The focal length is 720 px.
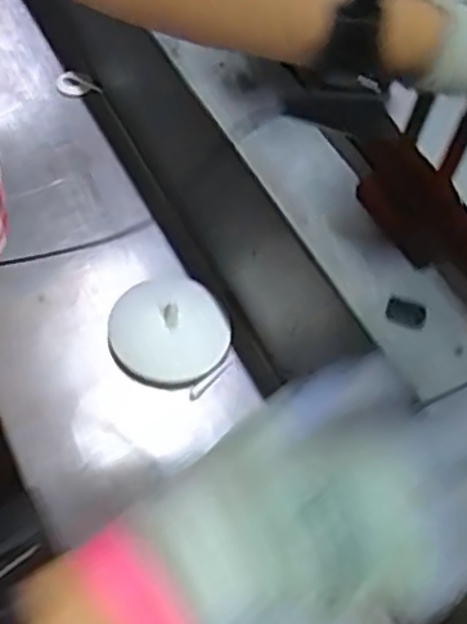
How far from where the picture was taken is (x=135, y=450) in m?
0.685

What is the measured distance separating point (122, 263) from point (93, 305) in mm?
66

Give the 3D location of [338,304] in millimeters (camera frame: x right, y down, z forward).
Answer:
(87, -7, 599)

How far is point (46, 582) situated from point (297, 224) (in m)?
0.405

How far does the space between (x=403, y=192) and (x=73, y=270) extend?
14.67 inches

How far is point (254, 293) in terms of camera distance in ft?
2.371

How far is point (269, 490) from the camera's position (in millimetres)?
281

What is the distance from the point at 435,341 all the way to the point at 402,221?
0.385 ft

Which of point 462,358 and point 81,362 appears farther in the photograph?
point 81,362

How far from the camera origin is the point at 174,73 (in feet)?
2.372

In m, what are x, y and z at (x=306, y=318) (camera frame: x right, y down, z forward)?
(0.066, 0.005, 0.652)

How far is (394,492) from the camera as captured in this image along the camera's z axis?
27.5 cm

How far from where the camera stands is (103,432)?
2.275 ft

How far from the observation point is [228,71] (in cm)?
71.3

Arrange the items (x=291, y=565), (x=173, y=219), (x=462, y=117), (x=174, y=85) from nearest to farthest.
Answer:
(x=291, y=565) → (x=462, y=117) → (x=174, y=85) → (x=173, y=219)

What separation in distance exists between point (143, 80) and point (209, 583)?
634mm

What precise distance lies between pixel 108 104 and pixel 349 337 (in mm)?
500

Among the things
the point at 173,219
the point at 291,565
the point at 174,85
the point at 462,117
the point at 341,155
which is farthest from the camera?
the point at 173,219

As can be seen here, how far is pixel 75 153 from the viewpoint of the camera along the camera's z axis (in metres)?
0.889

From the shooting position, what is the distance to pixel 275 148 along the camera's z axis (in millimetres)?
663

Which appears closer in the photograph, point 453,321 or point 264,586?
point 264,586

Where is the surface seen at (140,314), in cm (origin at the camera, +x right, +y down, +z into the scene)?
(-9.6, 0.2, 74.6)

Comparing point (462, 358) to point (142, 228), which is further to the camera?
point (142, 228)
